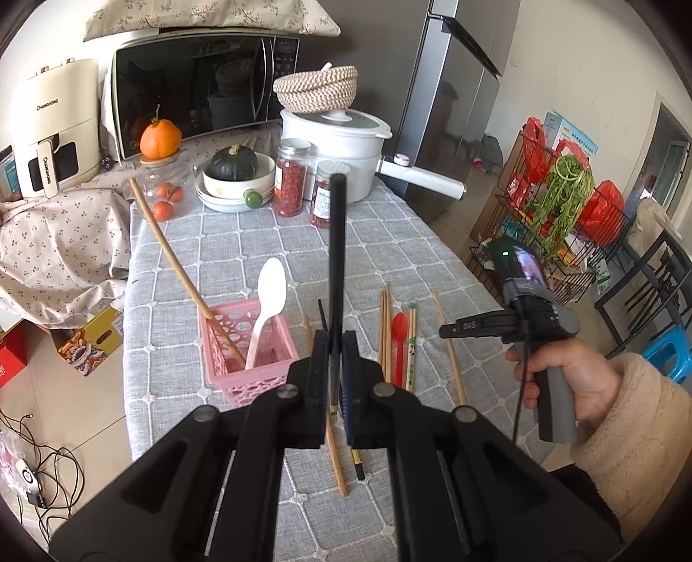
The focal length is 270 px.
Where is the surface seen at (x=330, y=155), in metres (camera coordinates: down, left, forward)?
(-0.216, 0.007, 0.461)

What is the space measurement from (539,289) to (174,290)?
45.2cm

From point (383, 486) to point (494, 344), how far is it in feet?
0.901

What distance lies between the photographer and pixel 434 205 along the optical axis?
3.468 feet

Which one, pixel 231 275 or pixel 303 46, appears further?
pixel 303 46

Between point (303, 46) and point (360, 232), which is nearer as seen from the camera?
point (360, 232)

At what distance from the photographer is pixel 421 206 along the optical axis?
905 mm

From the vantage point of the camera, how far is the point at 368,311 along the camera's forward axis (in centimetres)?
38.2

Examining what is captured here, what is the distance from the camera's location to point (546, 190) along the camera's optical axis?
429 mm

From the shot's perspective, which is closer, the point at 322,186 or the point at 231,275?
the point at 231,275

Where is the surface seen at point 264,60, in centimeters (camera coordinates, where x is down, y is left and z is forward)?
(-49.5, 16.4, 46.1)

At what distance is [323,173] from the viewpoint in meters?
0.428

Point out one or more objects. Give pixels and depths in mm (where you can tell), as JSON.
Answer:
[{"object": "black chopstick", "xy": [337, 260]}, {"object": "pink basket", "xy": [255, 372], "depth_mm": 198}]

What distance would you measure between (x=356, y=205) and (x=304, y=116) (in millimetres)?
226

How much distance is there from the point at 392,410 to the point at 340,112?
55.3cm

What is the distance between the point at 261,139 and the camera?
647mm

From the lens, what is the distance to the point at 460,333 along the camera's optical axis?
0.239 metres

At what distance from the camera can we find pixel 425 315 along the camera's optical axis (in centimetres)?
39.0
